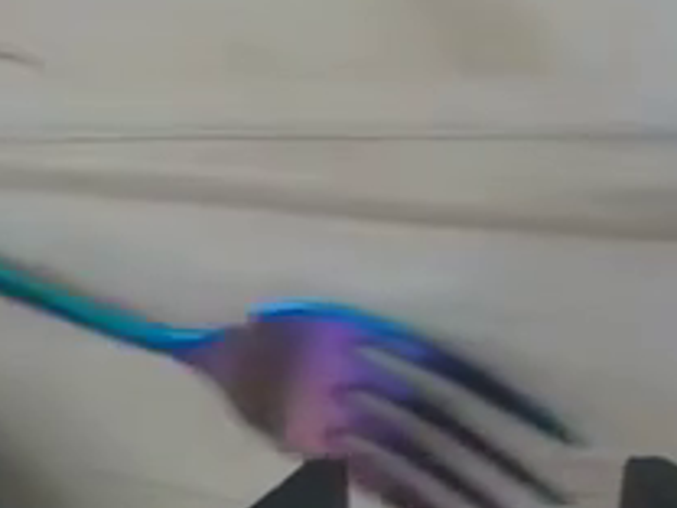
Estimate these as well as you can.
What's the camera depth reading for the fork @ x=219, y=343? Don't use digits.
=> Seventeen centimetres.
What's the depth to the spot at x=219, y=392? Don't use digits.
=> Seventeen centimetres.
What distance separates the spot at x=30, y=180 from the camera? Don't use digits.
=> Twenty centimetres.
Camera-to-spot at x=382, y=359 range? Don't use digits.
=> Fifteen centimetres.
How far away does the spot at x=610, y=258 sit from the point where this was shot? Don't use digits.
=> Fourteen centimetres.
depth from camera for the spot at x=278, y=148
Don't use digits.
=> Seventeen centimetres.
How far is the spot at x=278, y=148 to the fork @ x=219, y=343? Don't use digits.
=> Three centimetres.
